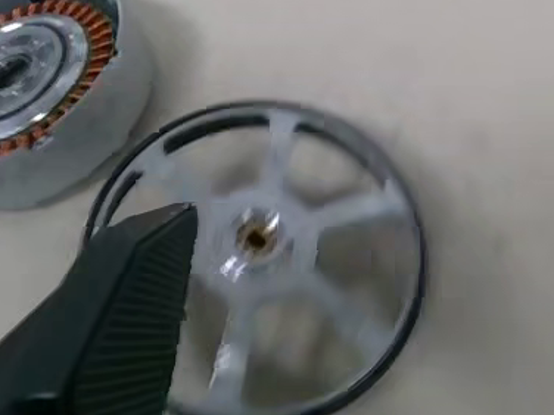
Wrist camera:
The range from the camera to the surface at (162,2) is 0.242 m.
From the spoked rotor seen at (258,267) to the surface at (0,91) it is 0.121 m.
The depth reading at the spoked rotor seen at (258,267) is 0.144 m.
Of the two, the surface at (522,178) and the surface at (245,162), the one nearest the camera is the surface at (522,178).
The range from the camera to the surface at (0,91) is 0.203 m.
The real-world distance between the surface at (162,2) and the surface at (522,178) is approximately 0.163 m.
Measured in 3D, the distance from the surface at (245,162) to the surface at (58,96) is 0.067 m.
